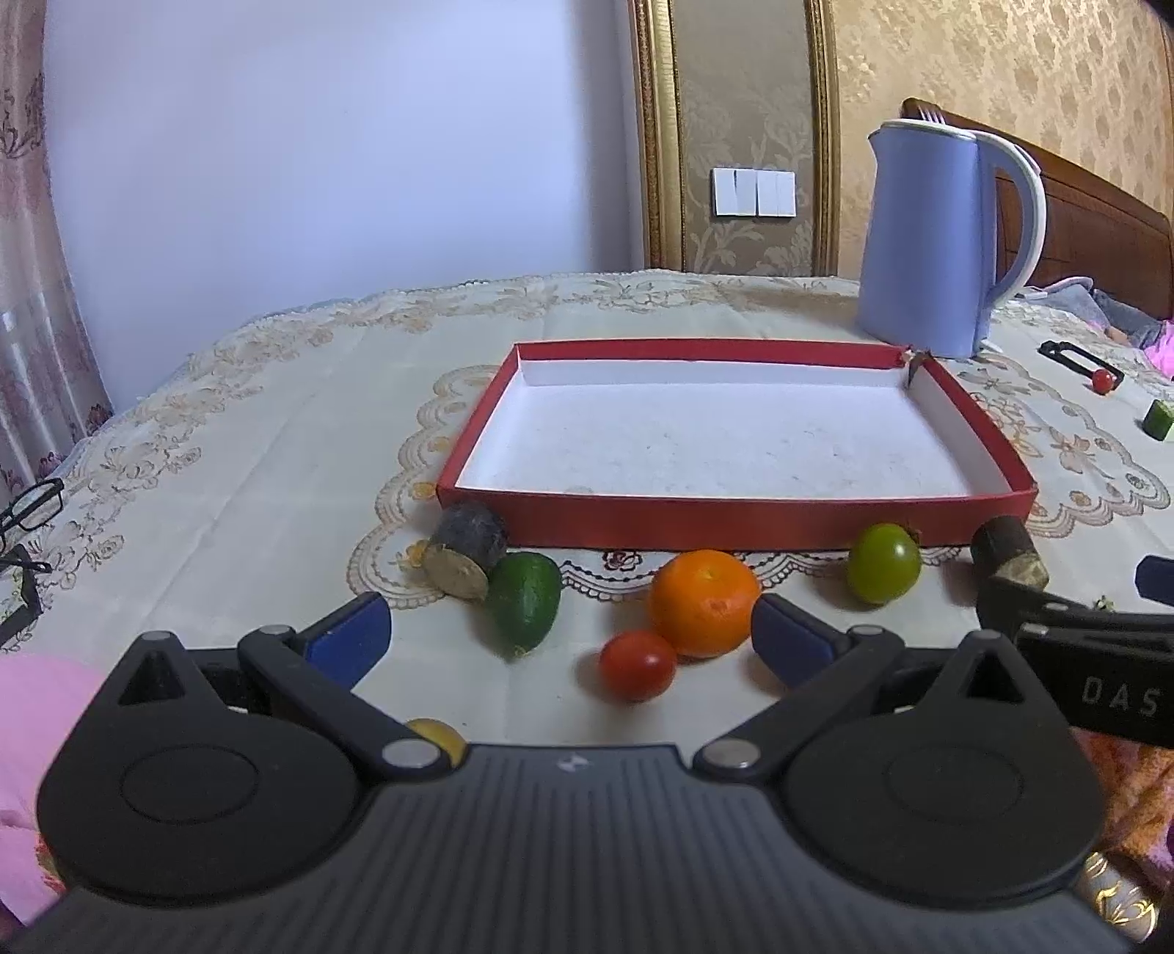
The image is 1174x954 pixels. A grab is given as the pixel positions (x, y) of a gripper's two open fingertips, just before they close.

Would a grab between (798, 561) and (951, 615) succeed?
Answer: No

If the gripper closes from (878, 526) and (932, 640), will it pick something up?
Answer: No

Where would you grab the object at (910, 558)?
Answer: [[801, 581], [952, 578]]

